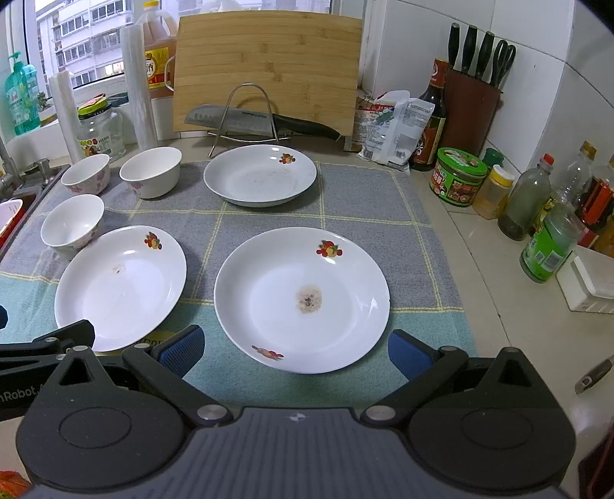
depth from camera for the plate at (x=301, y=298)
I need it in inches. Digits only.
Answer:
12.3
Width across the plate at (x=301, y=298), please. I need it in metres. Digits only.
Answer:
0.180
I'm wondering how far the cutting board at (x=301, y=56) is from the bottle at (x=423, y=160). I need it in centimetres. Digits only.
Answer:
31.7
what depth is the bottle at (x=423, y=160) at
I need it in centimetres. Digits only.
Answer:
52.2
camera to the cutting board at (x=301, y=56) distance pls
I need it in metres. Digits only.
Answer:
0.428
